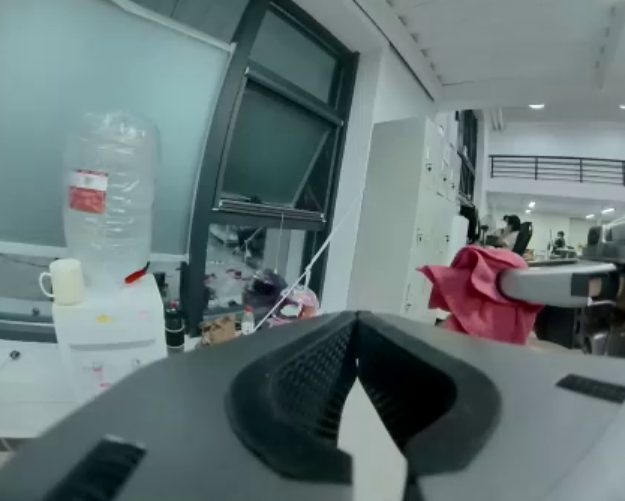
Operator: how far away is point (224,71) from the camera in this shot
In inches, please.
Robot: 39.8
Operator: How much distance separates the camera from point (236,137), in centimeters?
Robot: 123.1
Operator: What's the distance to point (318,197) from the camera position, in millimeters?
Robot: 1740
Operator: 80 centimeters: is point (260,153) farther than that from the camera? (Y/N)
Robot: Y
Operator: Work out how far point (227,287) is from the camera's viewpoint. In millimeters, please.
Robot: 1689
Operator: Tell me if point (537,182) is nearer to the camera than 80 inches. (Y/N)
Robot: N
